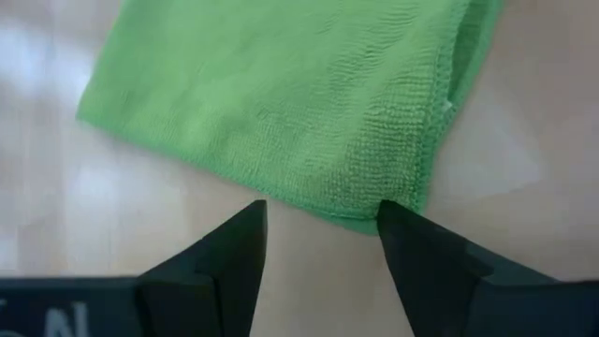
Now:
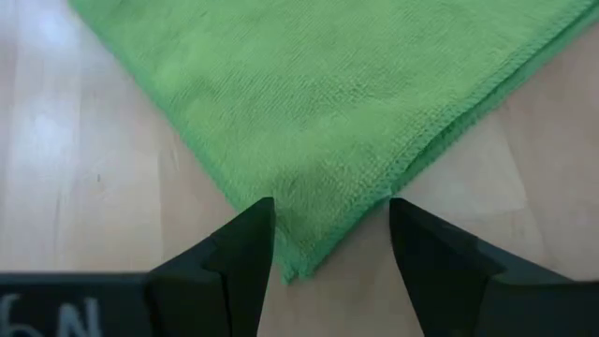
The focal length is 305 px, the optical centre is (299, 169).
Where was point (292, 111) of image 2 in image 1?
[279, 118]
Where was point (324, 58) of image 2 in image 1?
[300, 59]
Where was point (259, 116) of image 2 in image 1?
[250, 128]
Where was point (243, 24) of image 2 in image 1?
[223, 45]
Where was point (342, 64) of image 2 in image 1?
[317, 61]
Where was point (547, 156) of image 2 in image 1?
[543, 110]
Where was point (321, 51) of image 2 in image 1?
[296, 54]
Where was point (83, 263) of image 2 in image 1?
hidden
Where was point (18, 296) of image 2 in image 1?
on the gripper
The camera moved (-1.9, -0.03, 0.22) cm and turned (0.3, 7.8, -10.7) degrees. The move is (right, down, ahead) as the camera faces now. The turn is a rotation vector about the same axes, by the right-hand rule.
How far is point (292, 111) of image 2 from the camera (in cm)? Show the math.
Match in image 1: (279, 118)
Lens distortion: small
Without the rotation = (279, 118) rotated by (-0.3, -7.8, 10.7) degrees = (247, 112)
Shift in x = 247 - 292 = -45 px
Pixels from centre = 247 - 299 = -52 px
Depth = (focal length * move right - pixels from centre * move ahead) / shift = (305 * (-1.9) - (-52) * 0.22) / (-45) = (-579.5 - (-11.44)) / (-45) = -568.06 / (-45) = 12.6 cm
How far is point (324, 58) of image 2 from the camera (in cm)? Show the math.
Match in image 1: (300, 59)
Lens distortion: small
Without the rotation = (300, 59) rotated by (-0.3, -7.8, 10.7) degrees = (279, 59)
Shift in x = 279 - 324 = -45 px
Pixels from centre = 279 - 299 = -20 px
Depth = (focal length * move right - pixels from centre * move ahead) / shift = (305 * (-1.9) - (-20) * 0.22) / (-45) = (-579.5 - (-4.4)) / (-45) = -575.1 / (-45) = 12.8 cm
